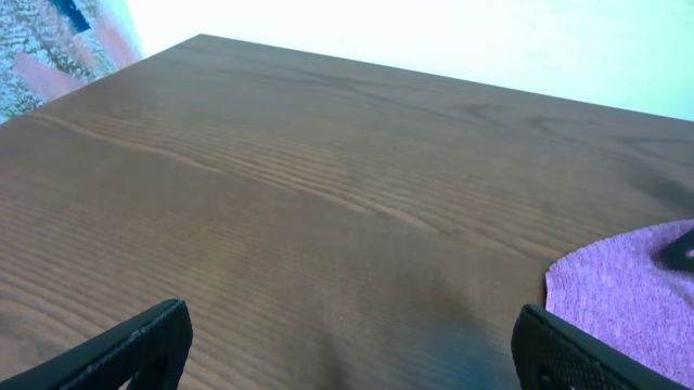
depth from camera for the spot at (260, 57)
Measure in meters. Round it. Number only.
0.61

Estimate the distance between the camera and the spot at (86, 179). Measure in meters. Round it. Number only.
0.35

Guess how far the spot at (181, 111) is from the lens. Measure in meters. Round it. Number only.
0.46

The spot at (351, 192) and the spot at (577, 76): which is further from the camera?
spot at (577, 76)

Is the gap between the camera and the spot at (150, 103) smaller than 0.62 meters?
yes

